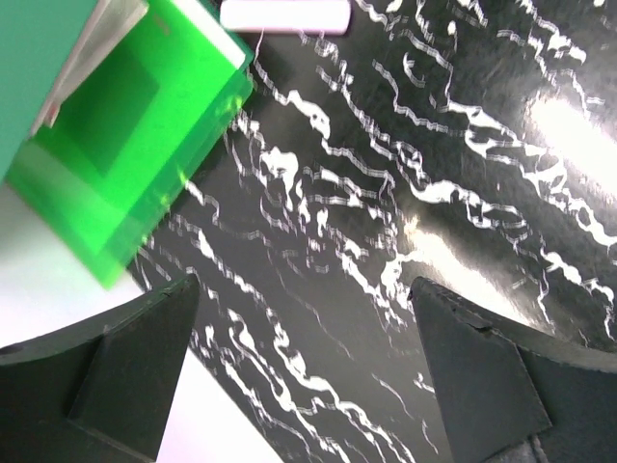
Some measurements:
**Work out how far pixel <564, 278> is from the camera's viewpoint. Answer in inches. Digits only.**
11.0

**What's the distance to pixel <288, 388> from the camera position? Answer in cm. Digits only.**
39.4

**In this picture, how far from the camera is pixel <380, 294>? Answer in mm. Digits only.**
337

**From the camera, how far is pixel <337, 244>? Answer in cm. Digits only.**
34.4

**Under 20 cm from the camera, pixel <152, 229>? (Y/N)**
N

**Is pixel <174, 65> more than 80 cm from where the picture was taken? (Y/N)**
N

